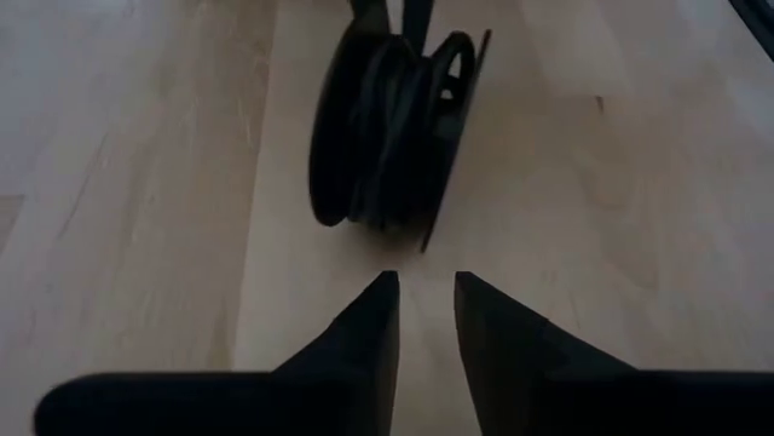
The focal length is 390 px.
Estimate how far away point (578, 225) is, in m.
0.146
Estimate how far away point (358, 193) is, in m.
0.106
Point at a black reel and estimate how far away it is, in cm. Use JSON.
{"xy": [393, 107], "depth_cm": 9.6}
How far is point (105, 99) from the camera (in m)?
0.174
